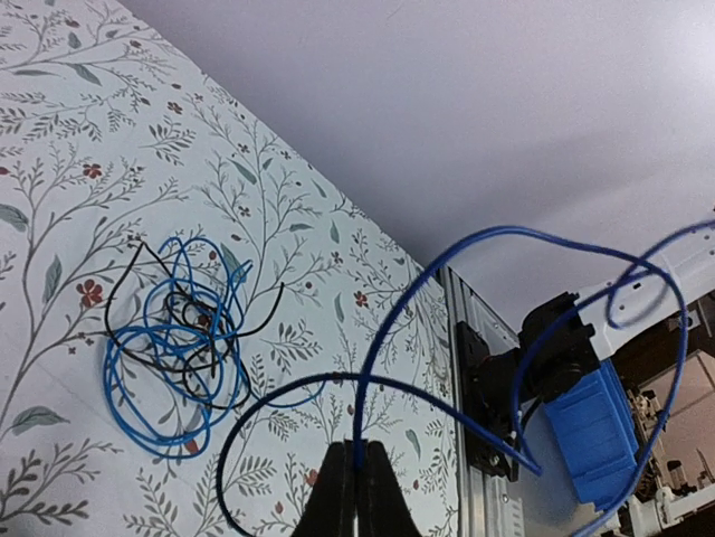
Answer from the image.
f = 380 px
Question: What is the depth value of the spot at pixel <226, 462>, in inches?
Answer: The depth is 6.8 in.

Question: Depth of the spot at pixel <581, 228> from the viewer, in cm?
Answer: 51.5 cm, roughly.

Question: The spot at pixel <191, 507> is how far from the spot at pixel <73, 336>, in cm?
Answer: About 10.0 cm, straight-line.

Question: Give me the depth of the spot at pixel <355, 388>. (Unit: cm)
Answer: Its depth is about 27.8 cm.

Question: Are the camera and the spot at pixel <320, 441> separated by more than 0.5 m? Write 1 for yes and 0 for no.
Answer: 0

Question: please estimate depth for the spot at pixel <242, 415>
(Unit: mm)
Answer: The spot at pixel <242, 415> sits about 197 mm away.

